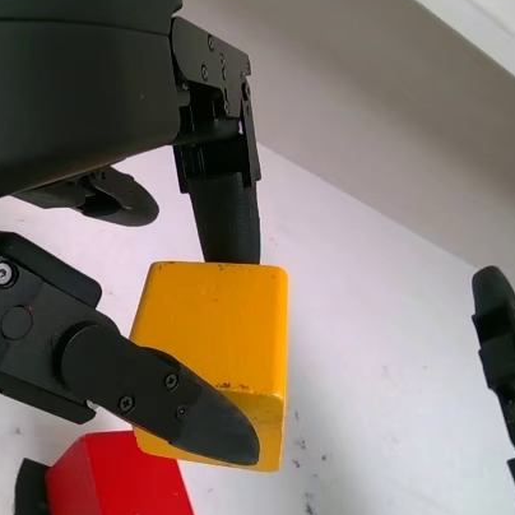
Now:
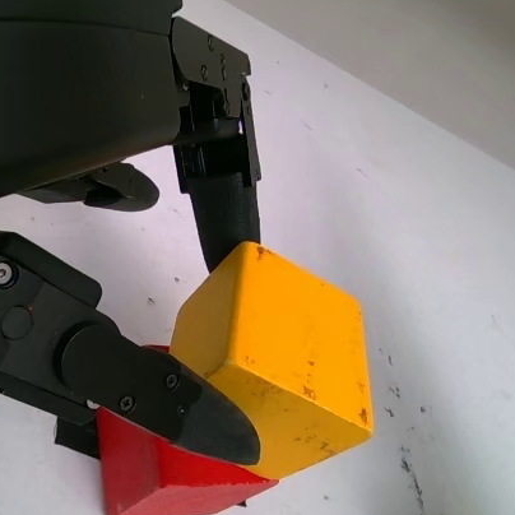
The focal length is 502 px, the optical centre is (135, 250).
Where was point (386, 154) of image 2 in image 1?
[295, 225]
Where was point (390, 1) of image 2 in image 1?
[293, 94]
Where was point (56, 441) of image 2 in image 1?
out of view
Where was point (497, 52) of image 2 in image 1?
[381, 136]
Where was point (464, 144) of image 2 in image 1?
[362, 209]
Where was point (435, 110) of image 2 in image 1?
[336, 181]
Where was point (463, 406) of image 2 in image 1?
[358, 450]
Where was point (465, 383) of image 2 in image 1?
[361, 429]
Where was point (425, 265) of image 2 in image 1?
[327, 325]
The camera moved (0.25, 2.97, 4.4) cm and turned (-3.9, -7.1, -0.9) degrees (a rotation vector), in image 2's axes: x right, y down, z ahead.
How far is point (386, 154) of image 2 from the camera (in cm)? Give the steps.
Same point in image 1: (295, 225)
Lens distortion: small
Without the rotation = (295, 225) rotated by (3.9, 7.1, 0.9) degrees = (369, 192)
Disparity in y = 192 - 154 = 38 px
Pixels from centre = 192 - 250 = -58 px
Depth = (focal length · move down - pixels from centre · move ahead) / disparity = (502 · 2.97 - (-58) · 4.4) / 38 = (1490.94 - (-255.2)) / 38 = 1746.14 / 38 = 46.0 cm
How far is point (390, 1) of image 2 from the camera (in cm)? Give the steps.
Same point in image 1: (293, 94)
Lens distortion: small
Without the rotation = (293, 94) rotated by (3.9, 7.1, 0.9) degrees = (372, 50)
Disparity in y = 50 - 1 = 49 px
Pixels from centre = 50 - 250 = -200 px
Depth = (focal length · move down - pixels from centre · move ahead) / disparity = (502 · 2.97 - (-200) · 4.4) / 49 = (1490.94 - (-880)) / 49 = 2370.94 / 49 = 48.4 cm
